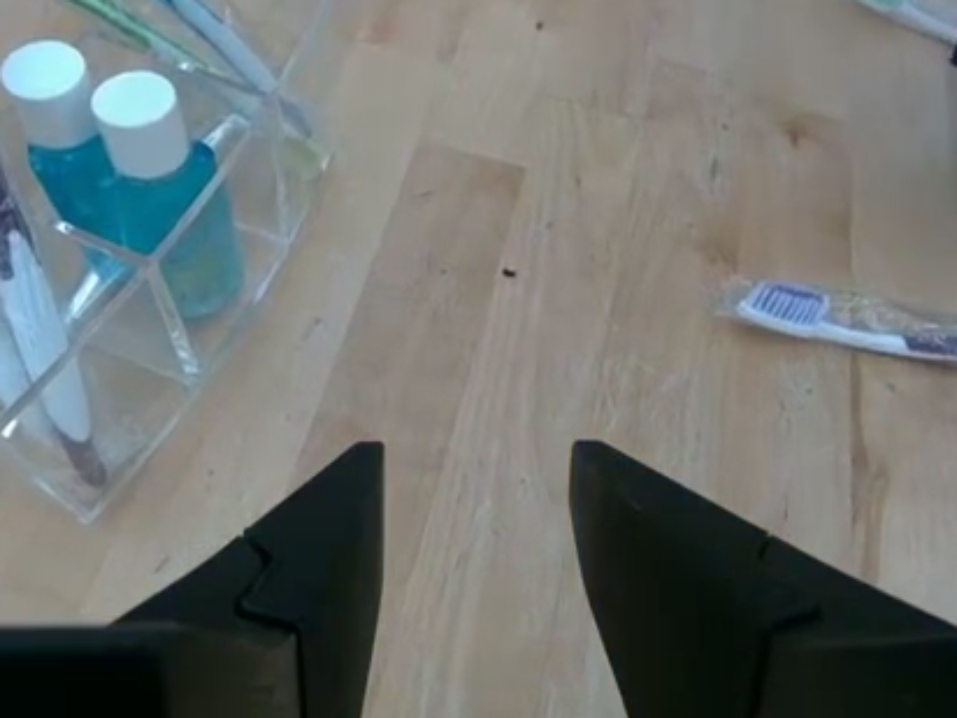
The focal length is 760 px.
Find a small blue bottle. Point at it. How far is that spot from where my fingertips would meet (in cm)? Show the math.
Where the fingertips would meet: at (475, 467), depth ≈ 11.0 cm
Small blue bottle: at (45, 70), depth ≈ 20.2 cm
Forward = object depth - fingertip depth = 20.2 - 11.0 = 9.2 cm
Right of the fingertips ≈ -10.7 cm
Down from the fingertips ≈ -9.0 cm
Distance = √(forward² + right² + down²) = √(9.2² + (-10.7)² + (-9.0)²) = 16.7 cm
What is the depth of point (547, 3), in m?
0.37
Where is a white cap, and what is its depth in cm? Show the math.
Pixel: (133, 103)
Opposite edges: (126, 72), (155, 177)
Span in the image = √((155 - 126)² + (177 - 72)²) = 109 px
True span ≈ 2.9 cm
Distance = focal length · true span / span in the image = 760 · 2.9 / 109 = 20.2 cm
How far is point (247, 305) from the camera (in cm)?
27.9
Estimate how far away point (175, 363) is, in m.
0.26
